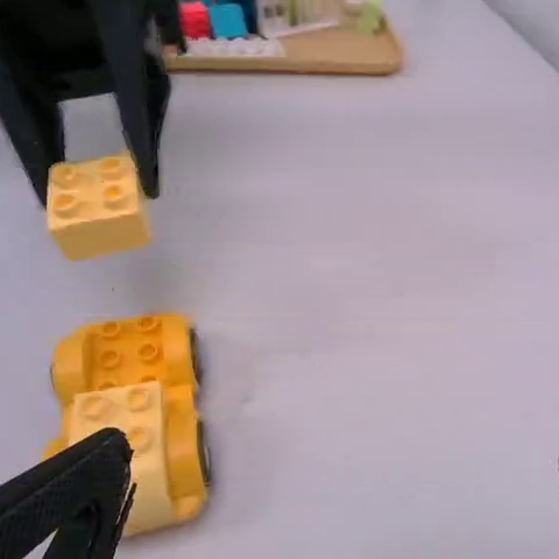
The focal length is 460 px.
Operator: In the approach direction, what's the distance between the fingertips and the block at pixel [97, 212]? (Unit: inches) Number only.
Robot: 3.3
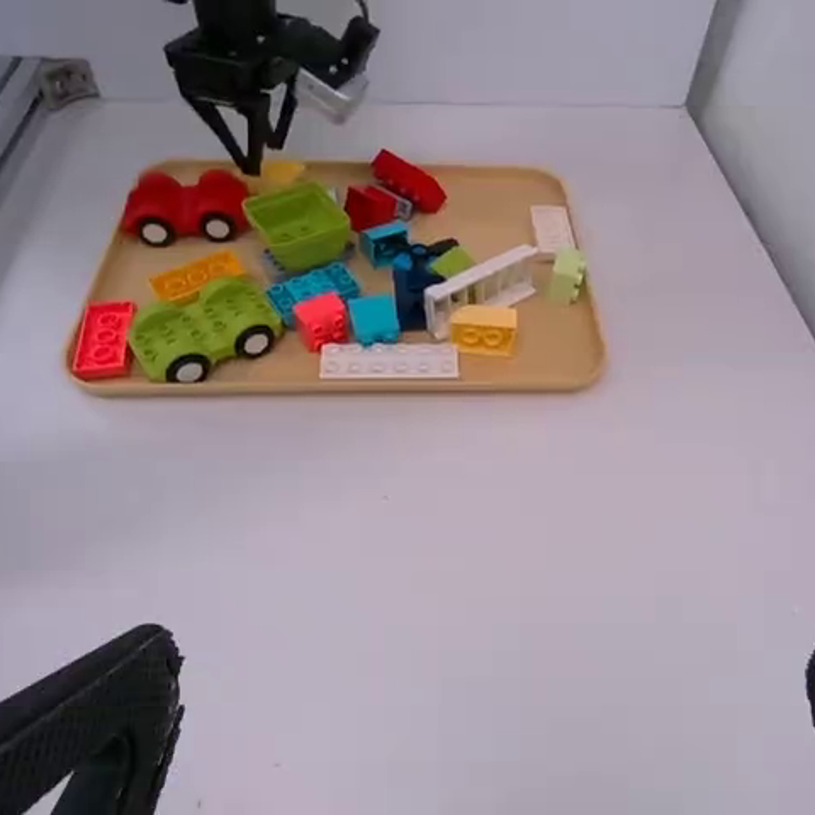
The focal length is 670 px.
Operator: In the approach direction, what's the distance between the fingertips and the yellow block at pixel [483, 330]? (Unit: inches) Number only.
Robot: 15.3
